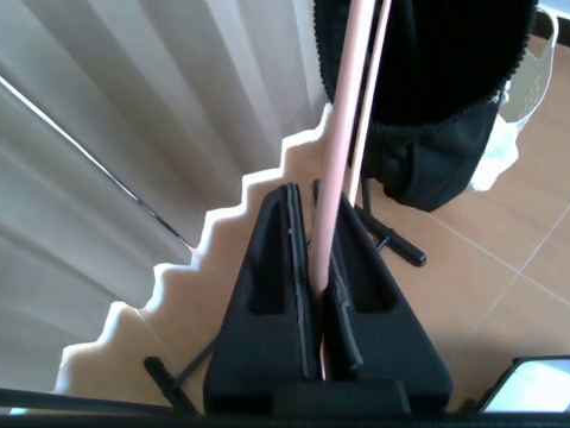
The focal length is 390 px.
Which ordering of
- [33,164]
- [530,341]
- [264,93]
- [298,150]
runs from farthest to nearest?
1. [298,150]
2. [264,93]
3. [530,341]
4. [33,164]

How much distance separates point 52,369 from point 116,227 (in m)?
0.512

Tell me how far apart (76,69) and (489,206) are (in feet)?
3.769

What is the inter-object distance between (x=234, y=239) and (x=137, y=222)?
361 millimetres

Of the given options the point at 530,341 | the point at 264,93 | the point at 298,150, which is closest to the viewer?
the point at 530,341

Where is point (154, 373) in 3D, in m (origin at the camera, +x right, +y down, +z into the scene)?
(-0.388, 0.478, 1.141)

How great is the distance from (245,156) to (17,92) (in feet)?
2.300

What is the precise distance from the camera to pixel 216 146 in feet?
3.834

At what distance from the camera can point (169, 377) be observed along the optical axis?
3.723 ft

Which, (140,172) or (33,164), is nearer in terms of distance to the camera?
(33,164)

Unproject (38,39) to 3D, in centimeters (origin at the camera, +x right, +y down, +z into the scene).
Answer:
(-42.9, -30.4, 66.1)

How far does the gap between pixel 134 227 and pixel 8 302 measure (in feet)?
1.124

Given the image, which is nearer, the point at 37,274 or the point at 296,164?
the point at 37,274

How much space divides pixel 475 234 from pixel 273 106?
731 millimetres

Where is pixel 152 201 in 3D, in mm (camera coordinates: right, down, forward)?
(-369, -34, 1074)

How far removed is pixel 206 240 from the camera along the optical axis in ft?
4.411

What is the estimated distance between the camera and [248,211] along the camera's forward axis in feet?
4.493

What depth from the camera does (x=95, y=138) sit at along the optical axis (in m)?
0.850

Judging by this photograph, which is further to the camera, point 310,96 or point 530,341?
point 310,96

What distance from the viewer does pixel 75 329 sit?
3.673 ft

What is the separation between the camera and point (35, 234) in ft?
2.801

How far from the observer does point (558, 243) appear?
108.5 centimetres

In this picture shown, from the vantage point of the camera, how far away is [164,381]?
1125mm
